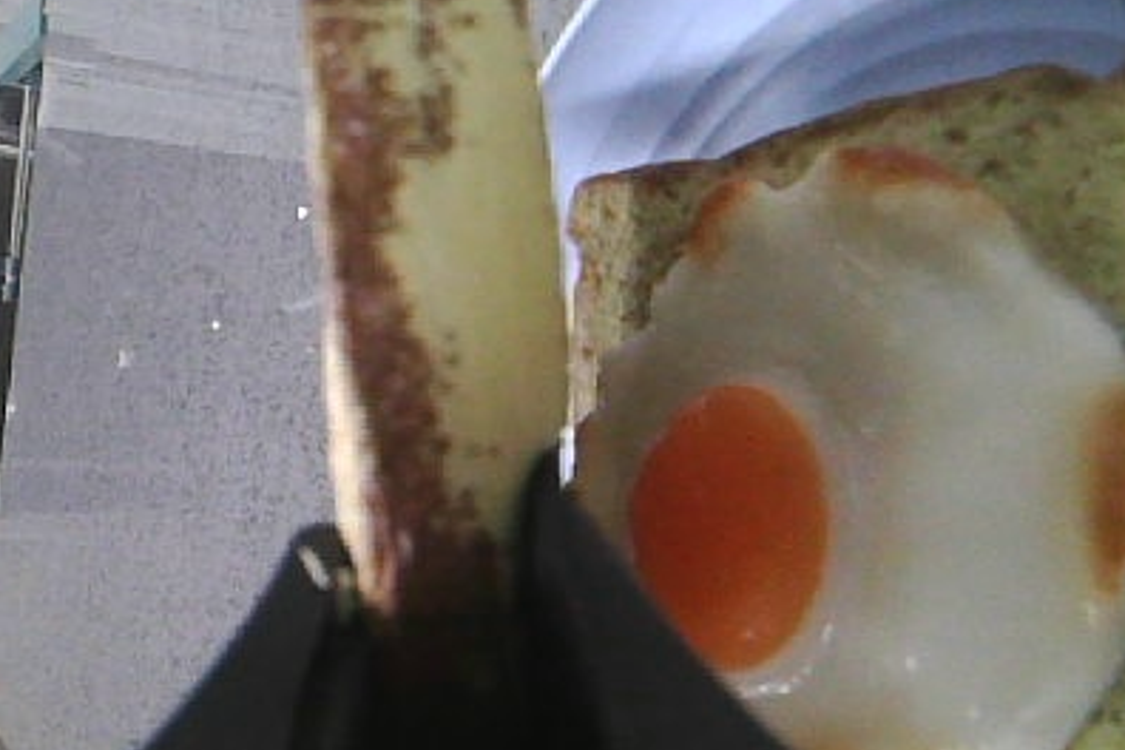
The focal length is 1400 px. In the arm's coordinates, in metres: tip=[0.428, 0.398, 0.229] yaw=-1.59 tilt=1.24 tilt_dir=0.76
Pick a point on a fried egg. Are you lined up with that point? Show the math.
Fried egg: pixel (867, 444)
Spot straight below the gripper: (1102, 651)
Offset right in the picture ≈ -0.024 m
Offset up in the picture ≈ 0.027 m
Picture right, in the arm's axes = (cos(yaw), sin(yaw)) = (cos(-1.59), sin(-1.59)) = (-0.019, -1.000)
Picture up, in the arm's axes = (-sin(yaw), cos(yaw)) = (1.000, -0.019)
Move = offset right × picture right + offset up × picture up = -0.024 × (-0.019, -1.000) + 0.027 × (1.000, -0.019) = (0.027, 0.023) m
Target = tip + move = (0.428, 0.398) + (0.027, 0.023) = (0.455, 0.421) m
Length of the move = √(0.027² + 0.023²) = 0.035 m
Lined up (within 0.02 m)? 0.035 ≥ 0.02, so no
